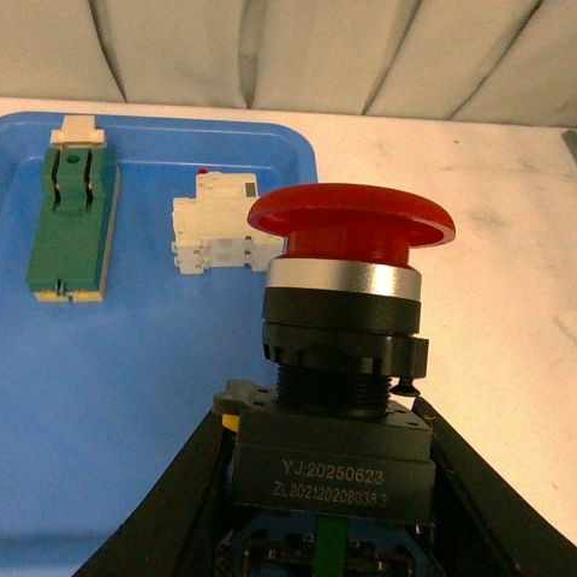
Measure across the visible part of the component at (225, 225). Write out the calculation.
Actual size ≈ 6.8 cm
Edges: (223, 173), (228, 267)
Size in pixels = √((228 − 223)² + (267 − 173)²) = 94 px
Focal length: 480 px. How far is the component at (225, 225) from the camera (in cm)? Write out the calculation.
Depth = focal length × actual size / size in pixels = 480 × 6.8 / 94 = 34.7 cm
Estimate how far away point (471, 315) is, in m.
0.358
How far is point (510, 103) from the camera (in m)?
0.446
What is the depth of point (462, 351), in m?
0.341
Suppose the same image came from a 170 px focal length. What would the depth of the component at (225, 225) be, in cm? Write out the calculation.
Depth = focal length × actual size / size in pixels = 170 × 6.8 / 94 = 12.3 cm
